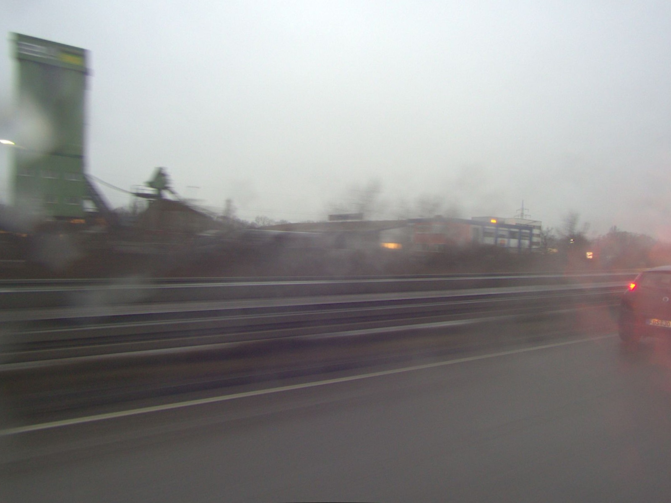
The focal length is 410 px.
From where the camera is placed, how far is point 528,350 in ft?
21.9

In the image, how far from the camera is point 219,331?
5.42 m

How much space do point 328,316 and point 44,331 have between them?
3.60 meters

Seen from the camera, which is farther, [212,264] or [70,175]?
[70,175]

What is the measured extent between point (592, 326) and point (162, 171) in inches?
2499

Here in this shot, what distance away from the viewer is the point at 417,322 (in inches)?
299

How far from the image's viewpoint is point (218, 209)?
85.2 feet

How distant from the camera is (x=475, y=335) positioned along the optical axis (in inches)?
295

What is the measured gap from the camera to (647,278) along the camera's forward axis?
242 inches

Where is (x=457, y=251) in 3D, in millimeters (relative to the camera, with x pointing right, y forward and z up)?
(10610, 35885, -7)

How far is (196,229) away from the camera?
23.2 meters

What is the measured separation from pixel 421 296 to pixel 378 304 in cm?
93

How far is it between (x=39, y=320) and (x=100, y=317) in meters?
0.73

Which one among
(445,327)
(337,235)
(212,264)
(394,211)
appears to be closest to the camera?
(445,327)

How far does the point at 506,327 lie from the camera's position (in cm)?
830

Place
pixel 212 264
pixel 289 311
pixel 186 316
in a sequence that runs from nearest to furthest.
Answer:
pixel 186 316 < pixel 289 311 < pixel 212 264

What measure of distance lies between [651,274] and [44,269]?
753 inches

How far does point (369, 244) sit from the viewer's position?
105 feet

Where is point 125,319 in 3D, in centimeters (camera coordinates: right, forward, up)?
(-281, 550, -87)

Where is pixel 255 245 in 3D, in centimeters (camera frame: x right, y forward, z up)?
(-483, 2493, 36)

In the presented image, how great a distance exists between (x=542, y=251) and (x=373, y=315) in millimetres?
44749

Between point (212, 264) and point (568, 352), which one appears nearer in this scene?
point (568, 352)

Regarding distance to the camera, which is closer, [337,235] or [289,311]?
[289,311]
